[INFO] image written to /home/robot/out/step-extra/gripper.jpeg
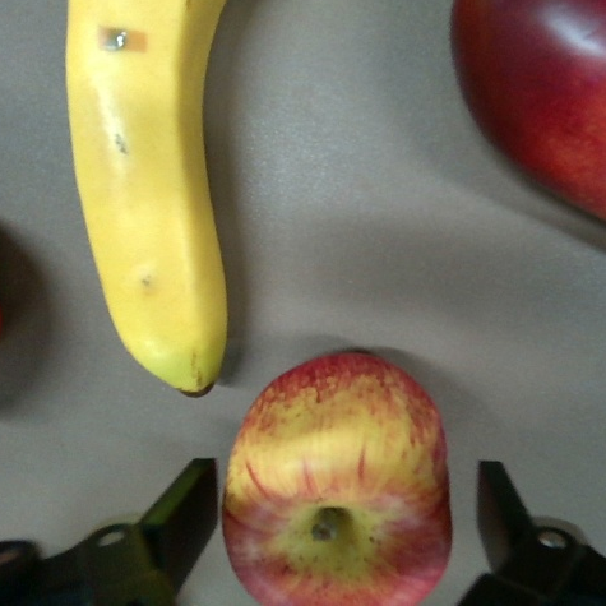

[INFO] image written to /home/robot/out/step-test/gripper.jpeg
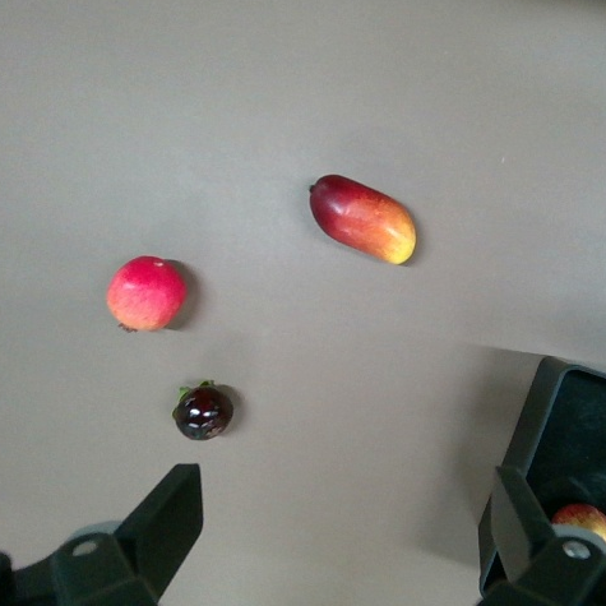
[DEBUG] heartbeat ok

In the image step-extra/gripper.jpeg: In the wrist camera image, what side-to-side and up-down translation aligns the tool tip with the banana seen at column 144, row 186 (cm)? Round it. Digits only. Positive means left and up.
[+6, +10]
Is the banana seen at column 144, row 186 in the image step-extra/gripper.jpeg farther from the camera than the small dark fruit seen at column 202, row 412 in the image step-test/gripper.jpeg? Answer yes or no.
no
